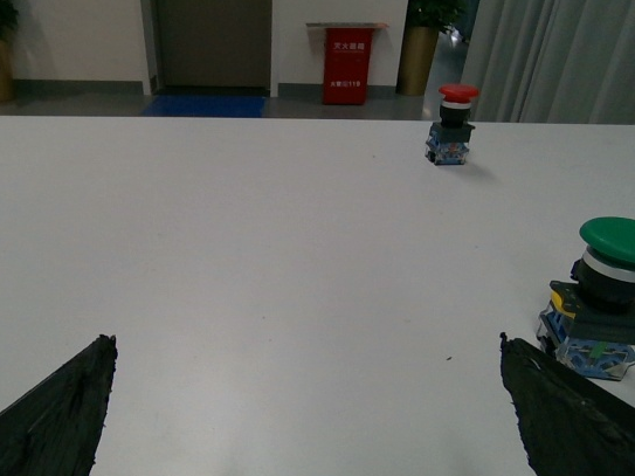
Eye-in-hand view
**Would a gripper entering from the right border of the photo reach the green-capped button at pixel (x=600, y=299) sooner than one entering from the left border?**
Yes.

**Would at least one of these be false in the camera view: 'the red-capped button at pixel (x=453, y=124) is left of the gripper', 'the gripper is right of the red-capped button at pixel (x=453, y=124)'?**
Yes.

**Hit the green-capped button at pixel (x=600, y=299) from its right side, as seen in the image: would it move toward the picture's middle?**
Yes.

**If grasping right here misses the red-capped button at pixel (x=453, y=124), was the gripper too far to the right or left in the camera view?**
Left.

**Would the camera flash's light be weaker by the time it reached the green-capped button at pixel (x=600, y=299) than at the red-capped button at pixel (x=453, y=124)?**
No.

